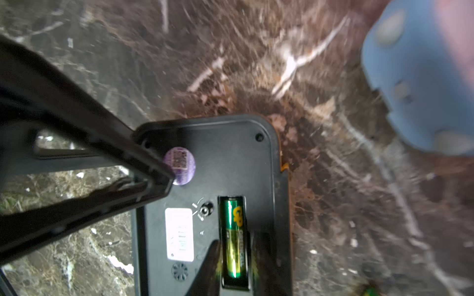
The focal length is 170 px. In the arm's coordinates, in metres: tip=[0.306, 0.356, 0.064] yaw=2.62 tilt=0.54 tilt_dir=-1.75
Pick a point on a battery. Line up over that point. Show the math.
Battery: pixel (233, 238)
Where the gripper would land: (237, 241)
Gap right in the image ≈ -0.003 m
Gap up in the image ≈ 0.001 m
Image right, in the arm's axes = (cos(yaw), sin(yaw)) = (cos(2.62), sin(2.62)) = (-0.867, 0.498)
Image up, in the arm's axes = (-sin(yaw), cos(yaw)) = (-0.498, -0.867)
Move = gap right × image right + gap up × image up = -0.003 × (-0.867, 0.498) + 0.001 × (-0.498, -0.867) = (0.002, -0.002) m
New position = tip + move = (0.306, 0.356) + (0.002, -0.002) = (0.308, 0.354) m
Distance to move = √(0.002² + (-0.002)²) = 0.003 m
Lined up before the move (within 0.02 m)? 0.003 < 0.02, so yes
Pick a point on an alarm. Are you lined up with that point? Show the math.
Alarm: pixel (231, 158)
Where the gripper would land: (237, 241)
Gap right in the image ≈ -0.004 m
Gap up in the image ≈ 0.046 m
Image right, in the arm's axes = (cos(yaw), sin(yaw)) = (cos(2.62), sin(2.62)) = (-0.867, 0.498)
Image up, in the arm's axes = (-sin(yaw), cos(yaw)) = (-0.498, -0.867)
Move = gap right × image right + gap up × image up = -0.004 × (-0.867, 0.498) + 0.046 × (-0.498, -0.867) = (-0.019, -0.042) m
New position = tip + move = (0.306, 0.356) + (-0.019, -0.042) = (0.287, 0.314) m
Distance to move = √((-0.019)² + (-0.042)²) = 0.046 m
Lined up (within 0.02 m)? 0.046 ≥ 0.02, so no
